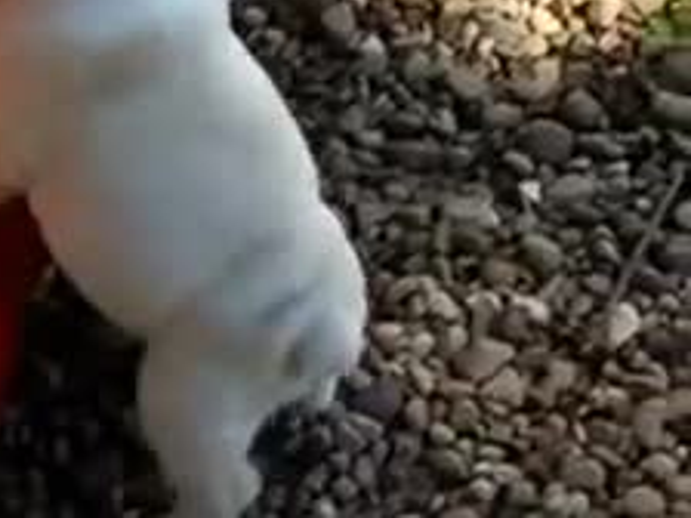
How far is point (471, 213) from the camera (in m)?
2.186
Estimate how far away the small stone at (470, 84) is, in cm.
227.1
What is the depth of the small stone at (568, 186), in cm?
220.5
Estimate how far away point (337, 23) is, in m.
2.297
